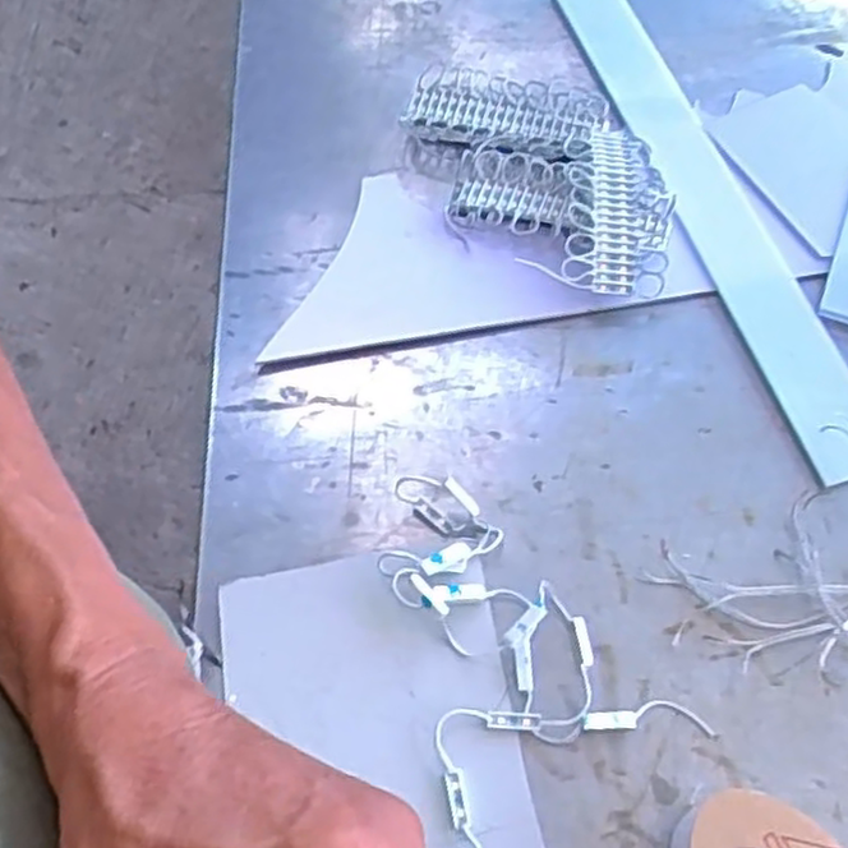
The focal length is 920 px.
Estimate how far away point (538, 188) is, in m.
0.61
